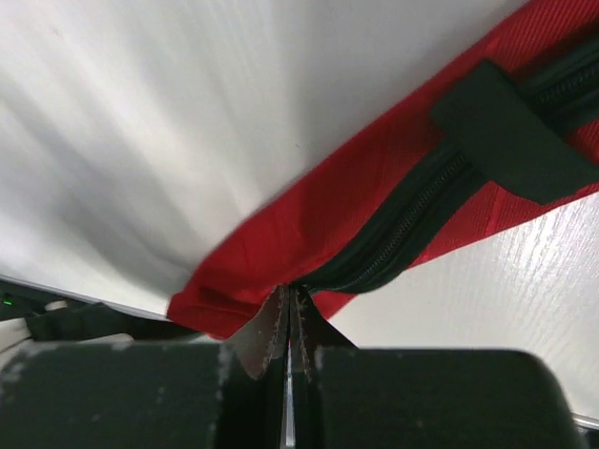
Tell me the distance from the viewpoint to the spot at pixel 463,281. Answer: 17.6 centimetres
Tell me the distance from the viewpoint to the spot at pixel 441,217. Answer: 13.1 centimetres
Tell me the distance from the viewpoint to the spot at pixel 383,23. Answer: 9.7 centimetres
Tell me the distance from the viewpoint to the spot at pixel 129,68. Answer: 13.6 centimetres
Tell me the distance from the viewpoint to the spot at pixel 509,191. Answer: 11.3 centimetres
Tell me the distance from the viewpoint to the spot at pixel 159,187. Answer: 19.5 centimetres
